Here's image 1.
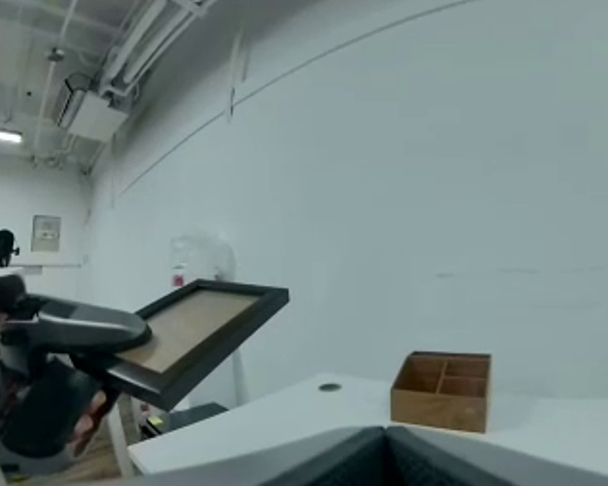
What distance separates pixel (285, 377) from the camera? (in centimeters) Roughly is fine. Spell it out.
One hundred twenty-four centimetres
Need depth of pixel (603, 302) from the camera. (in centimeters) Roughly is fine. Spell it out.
Forty-nine centimetres
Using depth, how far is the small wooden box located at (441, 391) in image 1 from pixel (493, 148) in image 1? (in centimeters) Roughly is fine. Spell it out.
Seventy centimetres
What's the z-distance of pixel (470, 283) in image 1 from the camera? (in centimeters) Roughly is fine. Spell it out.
Seventy-five centimetres
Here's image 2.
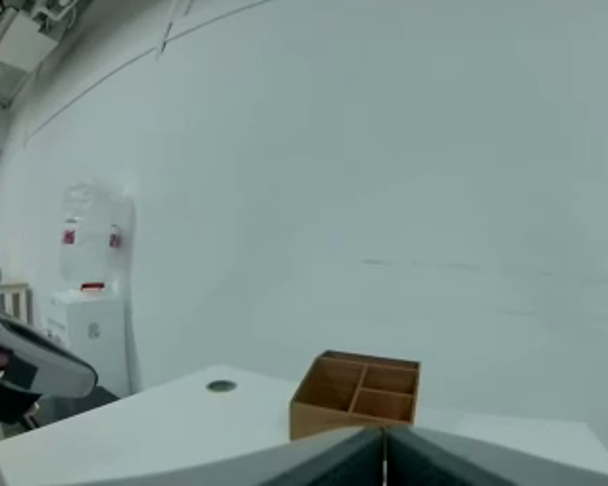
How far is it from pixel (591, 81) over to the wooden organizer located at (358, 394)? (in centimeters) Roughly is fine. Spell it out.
Ninety-seven centimetres
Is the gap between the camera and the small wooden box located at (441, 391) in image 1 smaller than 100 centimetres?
Yes
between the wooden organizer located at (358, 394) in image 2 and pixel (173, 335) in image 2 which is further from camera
Pixel (173, 335) in image 2
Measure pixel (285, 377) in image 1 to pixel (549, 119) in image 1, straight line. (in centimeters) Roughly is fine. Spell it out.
One hundred thirty-nine centimetres
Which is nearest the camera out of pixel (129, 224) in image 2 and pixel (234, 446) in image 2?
Pixel (234, 446) in image 2
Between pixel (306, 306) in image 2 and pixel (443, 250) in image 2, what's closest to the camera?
Pixel (443, 250) in image 2
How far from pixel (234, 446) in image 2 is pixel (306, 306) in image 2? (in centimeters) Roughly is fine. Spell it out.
Forty-eight centimetres
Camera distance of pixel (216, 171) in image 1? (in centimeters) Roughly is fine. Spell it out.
One hundred seventy centimetres
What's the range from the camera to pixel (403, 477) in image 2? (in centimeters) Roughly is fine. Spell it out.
Eight centimetres
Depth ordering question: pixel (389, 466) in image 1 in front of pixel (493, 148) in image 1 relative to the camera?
Yes
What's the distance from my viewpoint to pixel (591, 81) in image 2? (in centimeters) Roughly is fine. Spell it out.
Fifty centimetres
